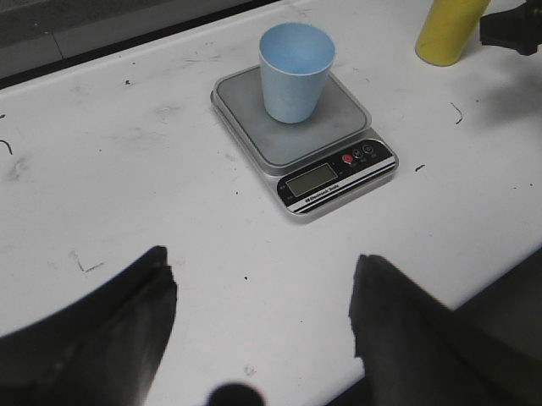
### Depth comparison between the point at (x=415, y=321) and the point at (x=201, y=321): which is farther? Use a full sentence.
Comparing the point at (x=415, y=321) with the point at (x=201, y=321), the object at greater depth is the point at (x=201, y=321).

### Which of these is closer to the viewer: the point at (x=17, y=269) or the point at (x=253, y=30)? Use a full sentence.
Of the two, the point at (x=17, y=269) and the point at (x=253, y=30), the one nearest the camera is the point at (x=17, y=269).

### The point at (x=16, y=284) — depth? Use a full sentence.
From where the picture was taken, the point at (x=16, y=284) is about 38.3 cm away.

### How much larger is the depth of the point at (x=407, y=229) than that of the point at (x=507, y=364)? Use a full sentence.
Taking the point at (x=507, y=364) as the reference, the point at (x=407, y=229) is farther away by 36.8 cm.

